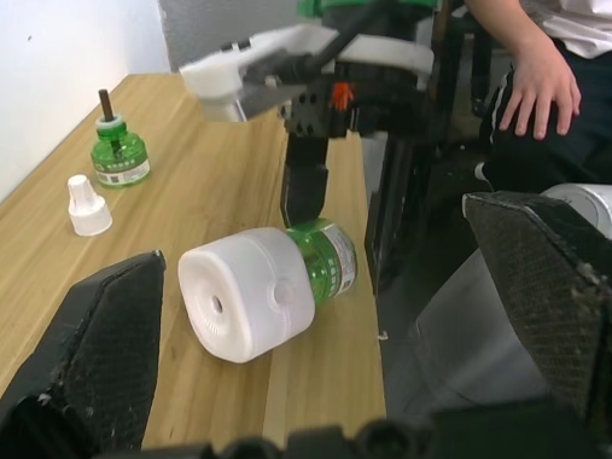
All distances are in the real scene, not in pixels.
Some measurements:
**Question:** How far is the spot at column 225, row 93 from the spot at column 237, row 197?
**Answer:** 19.2 cm.

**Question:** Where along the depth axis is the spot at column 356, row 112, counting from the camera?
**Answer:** 21.4 cm.

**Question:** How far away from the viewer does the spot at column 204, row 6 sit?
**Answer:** 68.6 cm.

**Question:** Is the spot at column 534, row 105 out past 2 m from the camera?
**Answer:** No.

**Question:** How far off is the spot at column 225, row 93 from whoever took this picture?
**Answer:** 17.5 cm.

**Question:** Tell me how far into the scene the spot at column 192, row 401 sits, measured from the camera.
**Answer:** 22.9 cm.

